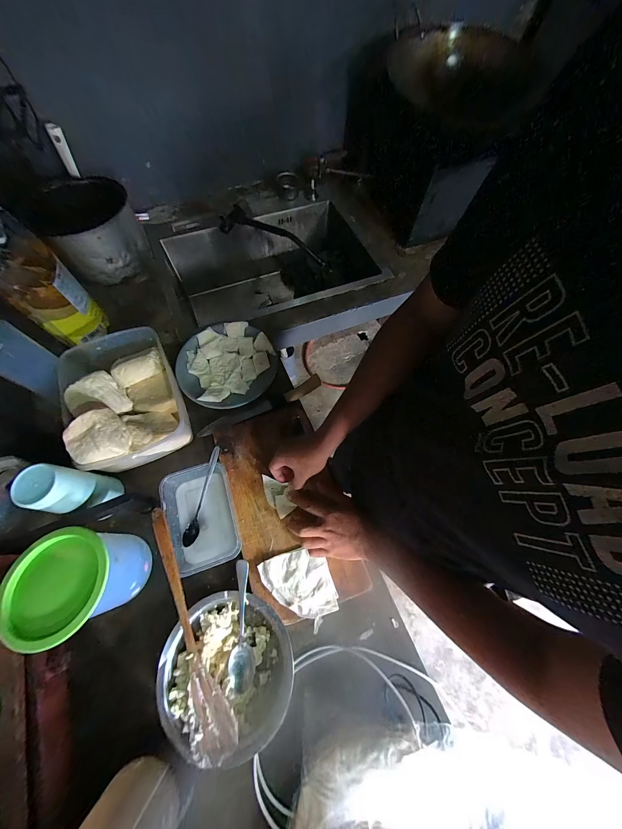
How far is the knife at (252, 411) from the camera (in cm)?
60.2
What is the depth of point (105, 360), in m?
0.477
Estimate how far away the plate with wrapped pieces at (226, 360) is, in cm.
63.0
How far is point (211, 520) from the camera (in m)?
0.479
